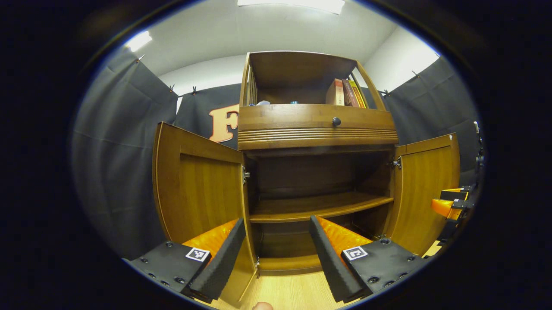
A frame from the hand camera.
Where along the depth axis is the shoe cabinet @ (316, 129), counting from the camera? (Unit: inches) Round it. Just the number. 15
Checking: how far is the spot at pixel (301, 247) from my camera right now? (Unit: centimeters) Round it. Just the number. 57
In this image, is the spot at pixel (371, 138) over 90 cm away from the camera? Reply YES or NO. NO
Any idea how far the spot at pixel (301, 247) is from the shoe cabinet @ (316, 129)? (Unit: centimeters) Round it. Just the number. 66
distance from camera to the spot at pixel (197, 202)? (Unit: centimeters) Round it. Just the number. 18
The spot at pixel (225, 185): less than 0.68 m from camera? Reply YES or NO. YES
